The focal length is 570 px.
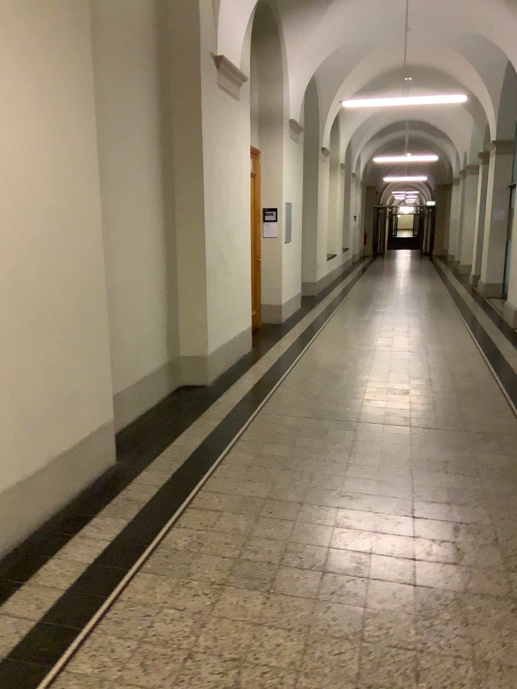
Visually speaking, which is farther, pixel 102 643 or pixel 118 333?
pixel 118 333

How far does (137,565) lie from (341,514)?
1.10 m

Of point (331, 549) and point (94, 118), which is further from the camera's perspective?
point (94, 118)

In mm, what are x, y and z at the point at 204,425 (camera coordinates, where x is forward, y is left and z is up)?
(4340, 400, -670)

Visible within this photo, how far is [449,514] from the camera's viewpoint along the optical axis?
3049 mm

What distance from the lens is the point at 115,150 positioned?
4102 millimetres

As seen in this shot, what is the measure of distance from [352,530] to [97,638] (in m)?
1.33

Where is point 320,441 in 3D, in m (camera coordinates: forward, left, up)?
(4.07, -0.45, -0.74)

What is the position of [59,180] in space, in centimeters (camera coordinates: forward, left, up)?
(297, 103, 81)

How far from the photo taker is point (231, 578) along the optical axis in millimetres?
2523

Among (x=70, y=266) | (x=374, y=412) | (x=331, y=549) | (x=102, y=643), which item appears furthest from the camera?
(x=374, y=412)

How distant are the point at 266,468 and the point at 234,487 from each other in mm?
322

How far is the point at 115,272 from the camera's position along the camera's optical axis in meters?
4.11

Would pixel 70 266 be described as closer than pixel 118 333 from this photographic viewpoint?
Yes

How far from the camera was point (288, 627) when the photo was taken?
2217mm

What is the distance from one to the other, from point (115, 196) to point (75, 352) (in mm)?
1393

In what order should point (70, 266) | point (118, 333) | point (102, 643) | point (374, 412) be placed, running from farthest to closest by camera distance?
point (374, 412)
point (118, 333)
point (70, 266)
point (102, 643)

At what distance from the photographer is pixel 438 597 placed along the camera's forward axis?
2.39 meters

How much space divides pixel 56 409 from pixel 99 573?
0.92 meters

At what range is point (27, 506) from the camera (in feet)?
9.24

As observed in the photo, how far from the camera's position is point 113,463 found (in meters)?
3.71

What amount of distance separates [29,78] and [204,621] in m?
2.55

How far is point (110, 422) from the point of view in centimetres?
377
